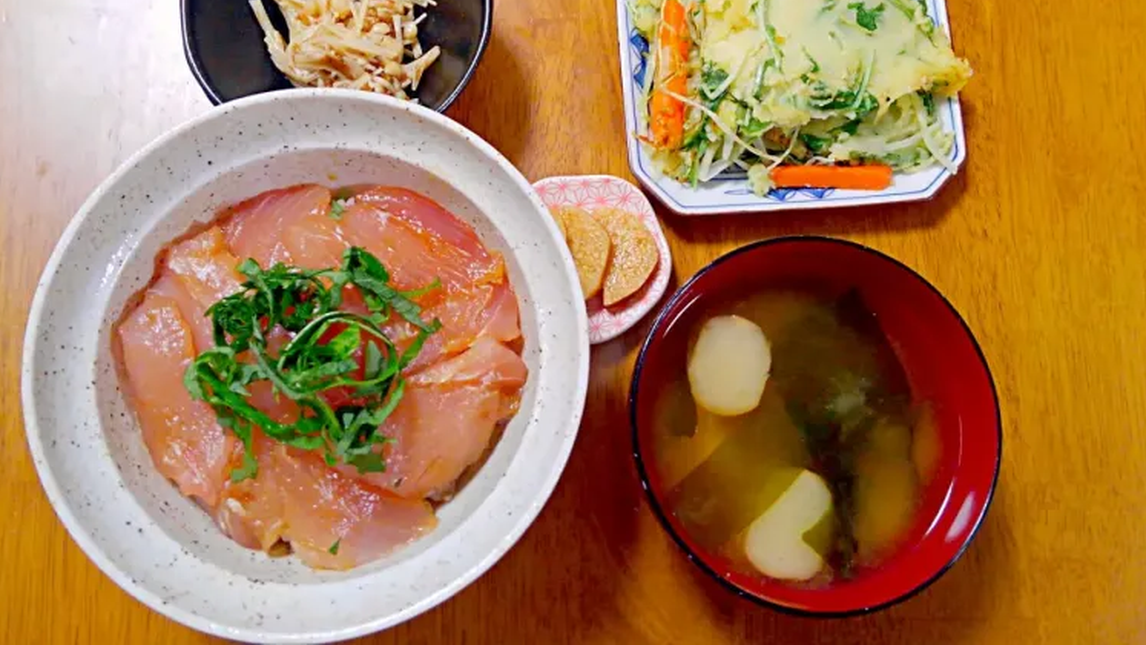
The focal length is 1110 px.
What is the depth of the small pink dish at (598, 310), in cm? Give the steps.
Edges: (553, 175), (614, 338)
Real span ≈ 6.7 cm
Span in pixels = √((614 − 553)² + (338 − 175)²) = 174 px
Distance from the camera = focal length × real span ÷ span in pixels = 1110 × 6.7 ÷ 174 = 42.7 cm
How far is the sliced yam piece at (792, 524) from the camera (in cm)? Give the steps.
Edges: (802, 469), (802, 581)
Real span ≈ 3.7 cm
Span in pixels = 581 − 469 = 112 px
Distance from the camera = focal length × real span ÷ span in pixels = 1110 × 3.7 ÷ 112 = 36.7 cm
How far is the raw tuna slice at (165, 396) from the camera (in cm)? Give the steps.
Edges: (135, 306), (216, 509)
Real span ≈ 6.6 cm
Span in pixels = √((216 − 135)² + (509 − 306)²) = 219 px
Distance from the camera = focal length × real span ÷ span in pixels = 1110 × 6.6 ÷ 219 = 33.5 cm
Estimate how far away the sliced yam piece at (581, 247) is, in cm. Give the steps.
Edges: (557, 205), (593, 298)
Real span ≈ 3.7 cm
Span in pixels = √((593 − 557)² + (298 − 205)²) = 100 px
Distance from the camera = focal length × real span ÷ span in pixels = 1110 × 3.7 ÷ 100 = 41.1 cm
